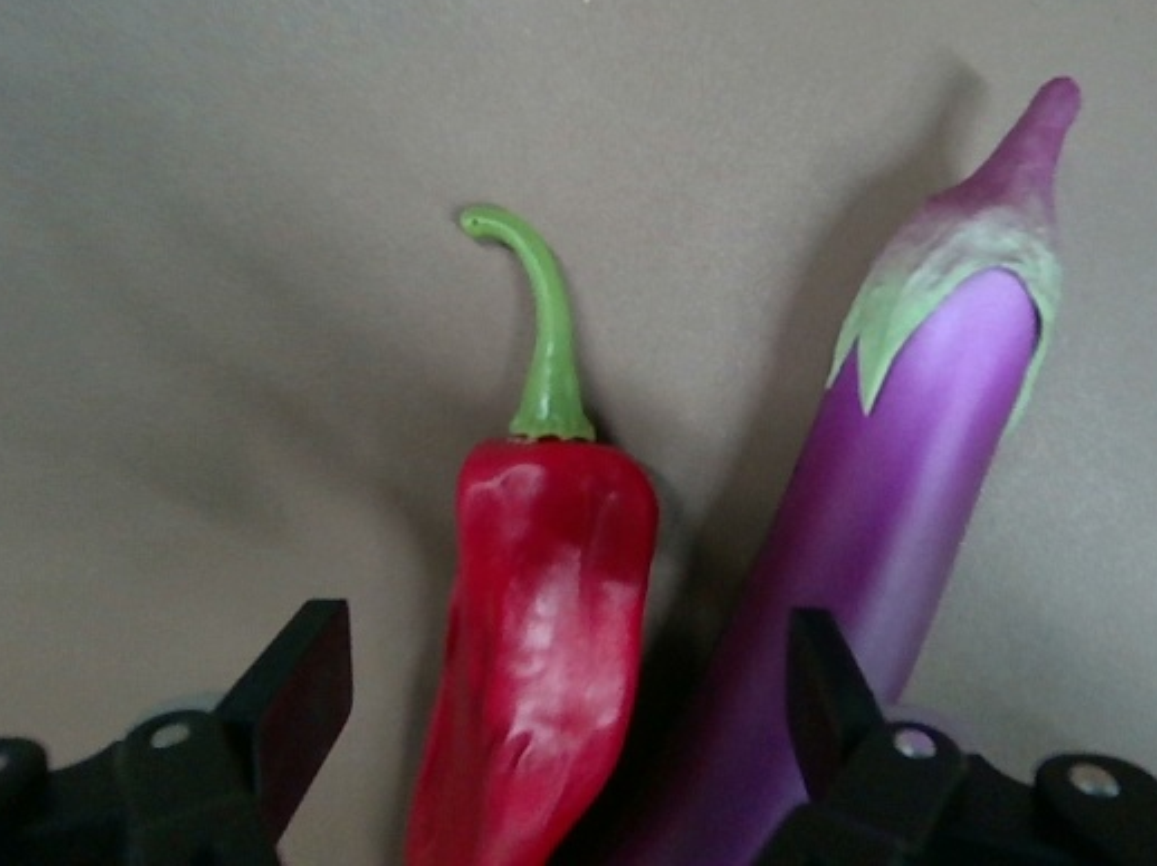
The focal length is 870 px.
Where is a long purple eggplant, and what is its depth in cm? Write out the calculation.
Pixel: (945, 329)
Endpoints: (802, 453), (965, 525)
Span in the image = √((965 - 802)² + (525 - 453)²) = 178 px
Real span ≈ 3.1 cm
Depth = focal length × real span / span in the image = 870 × 3.1 / 178 = 15.2 cm
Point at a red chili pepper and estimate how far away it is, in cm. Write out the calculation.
Pixel: (555, 507)
Endpoints: (460, 537), (651, 553)
Span in the image = √((651 - 460)² + (553 - 537)²) = 192 px
Real span ≈ 3.5 cm
Depth = focal length × real span / span in the image = 870 × 3.5 / 192 = 15.9 cm
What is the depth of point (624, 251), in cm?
18.3
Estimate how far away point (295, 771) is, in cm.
12.9
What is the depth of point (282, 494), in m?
0.186
